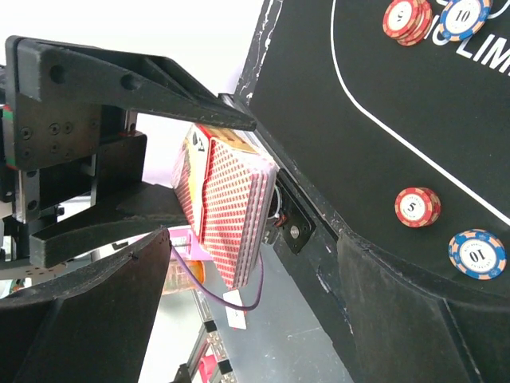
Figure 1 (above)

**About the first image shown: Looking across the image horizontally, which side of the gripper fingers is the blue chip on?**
Right

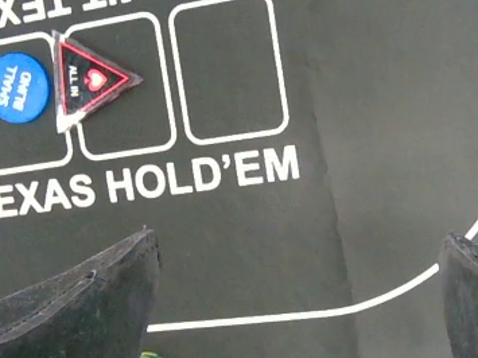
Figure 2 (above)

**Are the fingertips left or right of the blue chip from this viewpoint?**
Right

